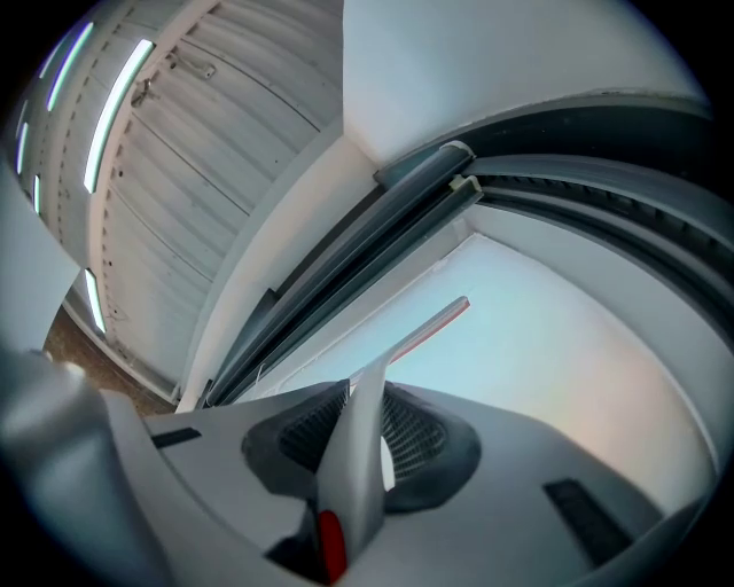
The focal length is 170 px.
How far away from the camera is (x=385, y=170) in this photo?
1.710ft

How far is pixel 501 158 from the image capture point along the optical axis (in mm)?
102

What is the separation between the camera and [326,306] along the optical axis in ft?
0.652

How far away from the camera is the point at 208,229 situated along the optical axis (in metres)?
1.005

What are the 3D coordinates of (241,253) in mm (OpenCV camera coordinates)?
(-809, -284, 986)

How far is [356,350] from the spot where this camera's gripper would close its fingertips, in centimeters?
13.8

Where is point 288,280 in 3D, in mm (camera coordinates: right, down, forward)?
(-457, -101, 990)

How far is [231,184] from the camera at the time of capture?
0.871m

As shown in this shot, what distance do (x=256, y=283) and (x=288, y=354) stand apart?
3.157 feet

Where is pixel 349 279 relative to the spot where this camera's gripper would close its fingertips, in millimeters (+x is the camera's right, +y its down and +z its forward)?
(-11, -73, 87)

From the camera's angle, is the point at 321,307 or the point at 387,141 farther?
the point at 387,141

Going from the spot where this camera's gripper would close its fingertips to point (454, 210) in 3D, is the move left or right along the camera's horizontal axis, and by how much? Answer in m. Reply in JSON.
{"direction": "right", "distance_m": 0.096}

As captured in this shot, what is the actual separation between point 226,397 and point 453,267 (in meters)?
0.543

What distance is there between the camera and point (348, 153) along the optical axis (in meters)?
0.667

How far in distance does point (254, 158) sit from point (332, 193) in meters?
0.662

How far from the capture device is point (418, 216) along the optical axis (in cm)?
16.6

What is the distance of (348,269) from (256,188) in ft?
3.980

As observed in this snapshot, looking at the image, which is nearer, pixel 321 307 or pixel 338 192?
pixel 321 307

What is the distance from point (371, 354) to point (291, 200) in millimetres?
861

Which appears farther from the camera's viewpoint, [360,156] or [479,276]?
[360,156]

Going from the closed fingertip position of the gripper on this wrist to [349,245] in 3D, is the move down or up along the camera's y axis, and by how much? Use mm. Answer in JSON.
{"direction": "up", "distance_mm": 110}

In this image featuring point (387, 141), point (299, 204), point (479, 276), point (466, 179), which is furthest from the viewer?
point (299, 204)

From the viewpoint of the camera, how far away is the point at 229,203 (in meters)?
0.938

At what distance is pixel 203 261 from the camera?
44.61 inches

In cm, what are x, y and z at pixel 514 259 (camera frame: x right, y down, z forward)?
(15.7, -3.9, 14.7)

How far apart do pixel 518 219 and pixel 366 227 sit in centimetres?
14.8

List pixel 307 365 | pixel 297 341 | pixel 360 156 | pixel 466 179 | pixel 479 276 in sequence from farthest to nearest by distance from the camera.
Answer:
1. pixel 360 156
2. pixel 307 365
3. pixel 297 341
4. pixel 479 276
5. pixel 466 179
